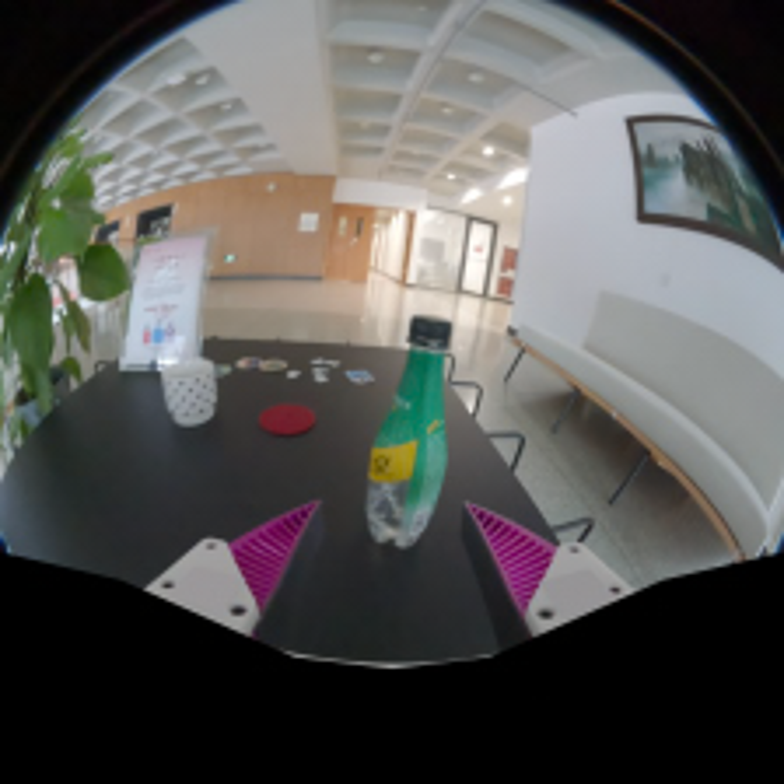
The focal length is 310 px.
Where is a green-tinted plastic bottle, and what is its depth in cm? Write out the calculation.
Location: (407, 470)
Edges: (382, 423), (447, 439)
Apparent span = sqrt((447 - 382)**2 + (439 - 423)**2) = 67 px
Physical span ~ 5.2 cm
Distance from the camera = focal length * physical span / apparent span = 310 * 5.2 / 67 = 24.1 cm
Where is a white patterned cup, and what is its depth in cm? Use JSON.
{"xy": [190, 386], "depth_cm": 36.6}
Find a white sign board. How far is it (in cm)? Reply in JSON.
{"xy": [166, 323], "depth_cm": 53.1}
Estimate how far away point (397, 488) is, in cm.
24.1
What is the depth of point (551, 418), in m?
1.55
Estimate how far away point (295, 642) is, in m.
0.16
